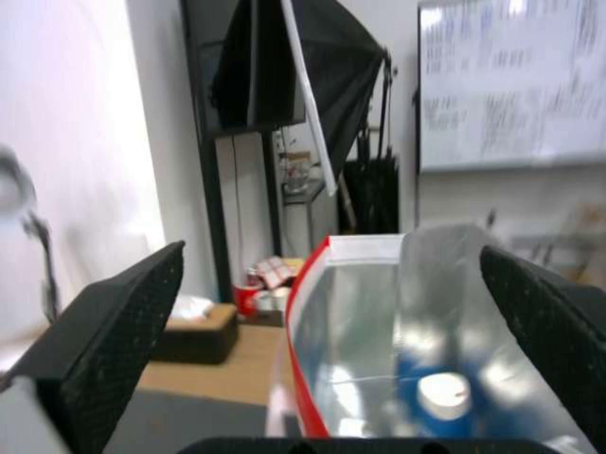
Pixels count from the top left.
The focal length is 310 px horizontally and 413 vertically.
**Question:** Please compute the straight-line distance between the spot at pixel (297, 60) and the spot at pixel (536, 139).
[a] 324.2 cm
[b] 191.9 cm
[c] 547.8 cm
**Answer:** b

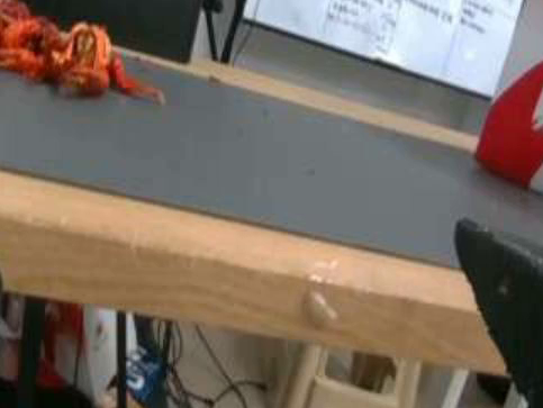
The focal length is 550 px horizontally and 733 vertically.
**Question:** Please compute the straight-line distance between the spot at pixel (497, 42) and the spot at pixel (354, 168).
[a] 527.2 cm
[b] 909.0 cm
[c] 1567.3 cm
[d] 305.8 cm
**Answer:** d

